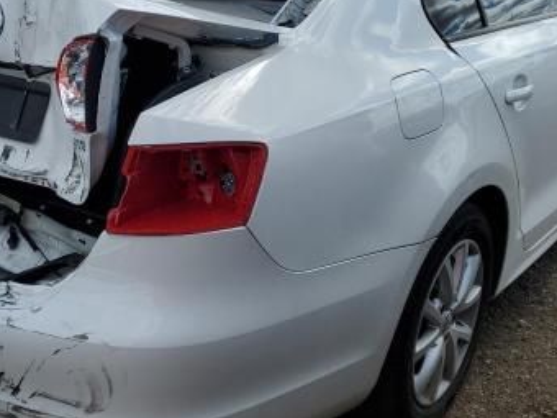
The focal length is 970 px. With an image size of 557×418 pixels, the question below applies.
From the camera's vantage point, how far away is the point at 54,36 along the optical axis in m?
2.23

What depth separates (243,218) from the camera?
6.75 ft

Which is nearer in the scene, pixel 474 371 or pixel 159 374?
pixel 159 374

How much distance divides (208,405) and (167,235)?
381mm

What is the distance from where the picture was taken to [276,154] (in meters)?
2.08

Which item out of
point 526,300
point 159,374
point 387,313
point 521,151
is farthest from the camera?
point 526,300

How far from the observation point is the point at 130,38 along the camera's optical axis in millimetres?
2260

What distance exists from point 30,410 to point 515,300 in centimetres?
230

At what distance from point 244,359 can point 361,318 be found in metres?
0.37

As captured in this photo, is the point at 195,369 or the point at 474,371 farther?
the point at 474,371

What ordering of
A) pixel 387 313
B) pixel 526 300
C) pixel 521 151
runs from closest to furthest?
pixel 387 313 < pixel 521 151 < pixel 526 300

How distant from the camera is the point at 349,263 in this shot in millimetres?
2292

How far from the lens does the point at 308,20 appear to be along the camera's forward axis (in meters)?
2.42

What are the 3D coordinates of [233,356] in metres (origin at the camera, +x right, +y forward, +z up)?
(-0.10, 2.10, -0.32)

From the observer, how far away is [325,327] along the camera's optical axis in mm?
2263

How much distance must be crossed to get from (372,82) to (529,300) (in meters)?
1.82

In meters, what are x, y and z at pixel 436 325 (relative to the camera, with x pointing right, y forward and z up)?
(0.45, 2.83, -0.33)

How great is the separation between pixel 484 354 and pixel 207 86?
1.77 m

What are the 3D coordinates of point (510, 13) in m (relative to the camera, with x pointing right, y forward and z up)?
(0.77, 3.23, 0.65)

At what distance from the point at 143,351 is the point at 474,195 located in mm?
1230

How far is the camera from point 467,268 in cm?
295

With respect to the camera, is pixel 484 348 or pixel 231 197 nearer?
pixel 231 197

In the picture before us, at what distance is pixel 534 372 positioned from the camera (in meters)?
3.37
